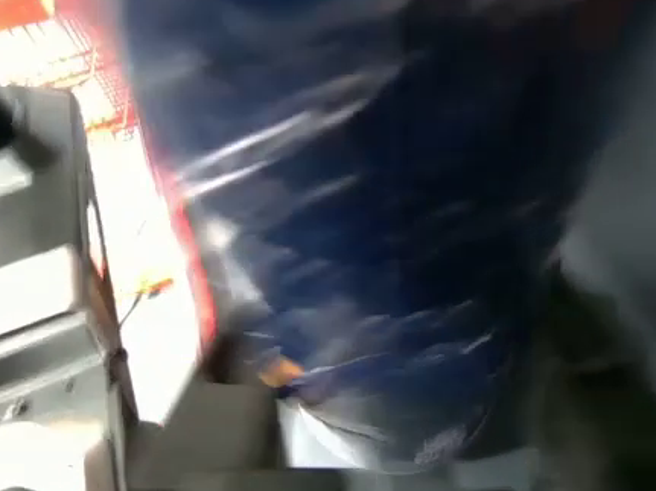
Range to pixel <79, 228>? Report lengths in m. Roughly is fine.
approximately 0.39 m
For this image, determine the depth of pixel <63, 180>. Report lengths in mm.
approximately 419 mm
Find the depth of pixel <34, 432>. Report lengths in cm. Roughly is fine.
approximately 32 cm
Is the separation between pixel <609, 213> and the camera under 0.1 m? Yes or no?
no
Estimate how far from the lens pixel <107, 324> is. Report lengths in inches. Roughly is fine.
approximately 14 in
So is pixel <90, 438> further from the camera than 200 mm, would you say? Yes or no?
yes
